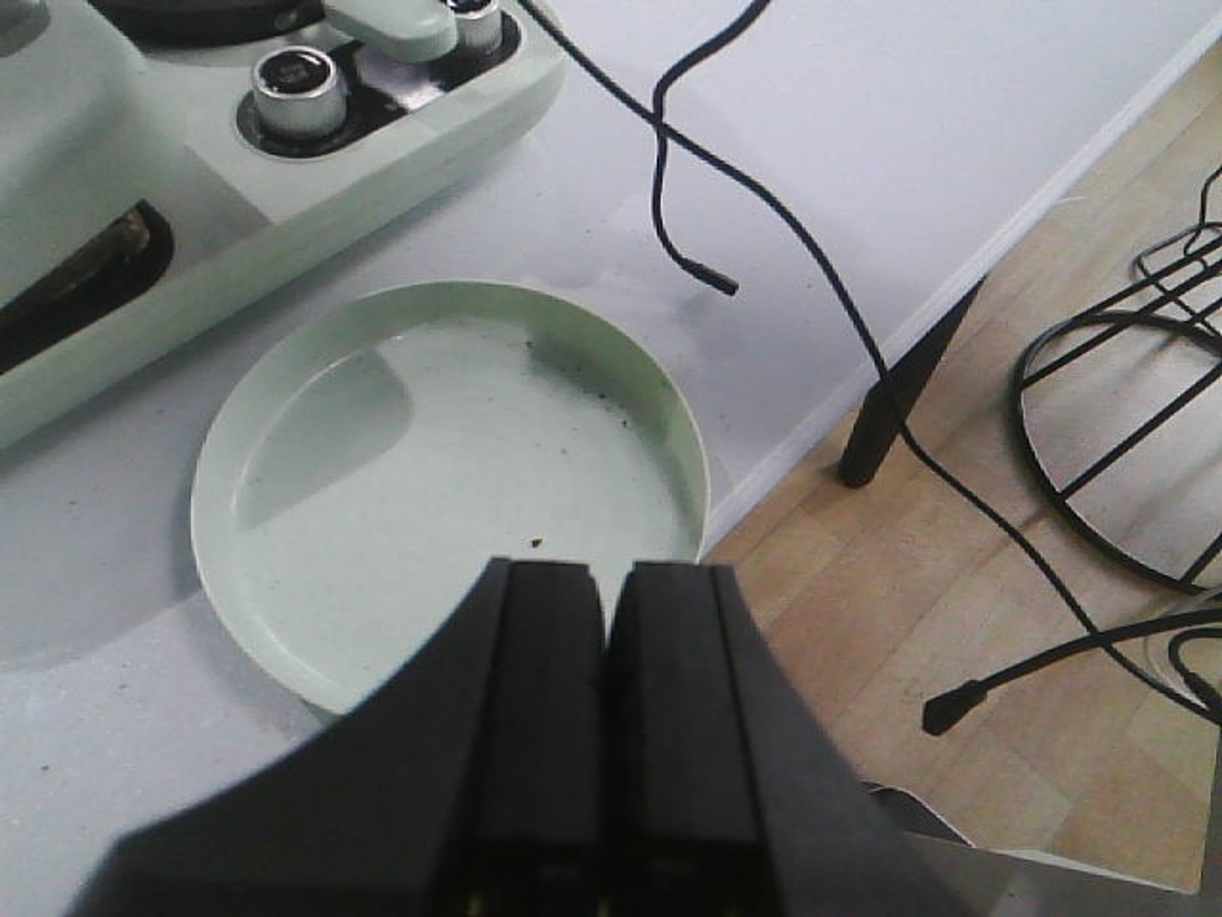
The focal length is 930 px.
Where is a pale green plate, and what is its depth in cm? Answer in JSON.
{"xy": [440, 428], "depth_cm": 36.8}
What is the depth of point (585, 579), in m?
0.108
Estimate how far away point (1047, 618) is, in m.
1.202
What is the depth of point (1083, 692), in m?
1.156
